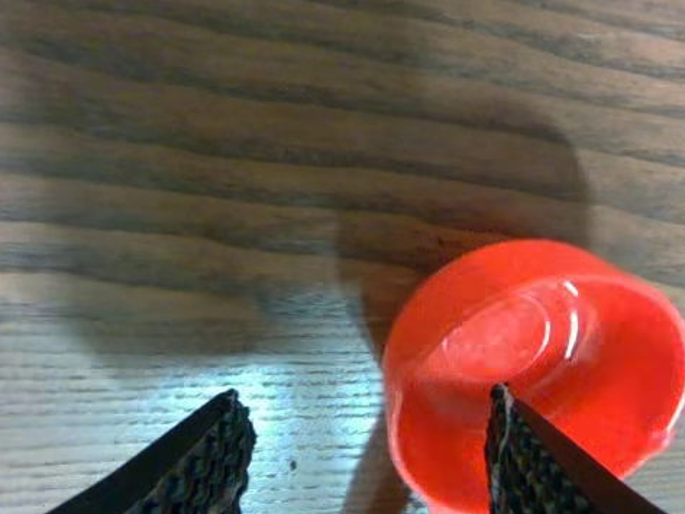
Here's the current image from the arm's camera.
The spot at (611, 38) is how far from the camera in centimeters? Round it. Just the number.
11
The spot at (338, 493) and the spot at (204, 165): distance in centimeters? Round it. Just the number.
10
farther from camera: the spot at (7, 394) than the spot at (338, 493)? Return a boolean.
False
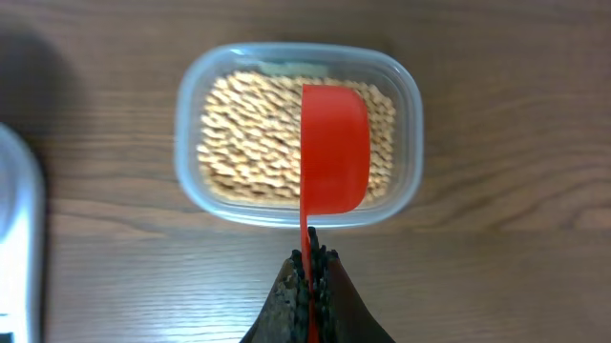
The spot at (515, 27) is how far from the camera in centimeters? Round it. Just the number.
29
The spot at (320, 62) and the spot at (582, 201): distance in centimeters? Round it. Just the number.
28
farther from camera: the spot at (582, 201) than the spot at (320, 62)? Return a boolean.
True
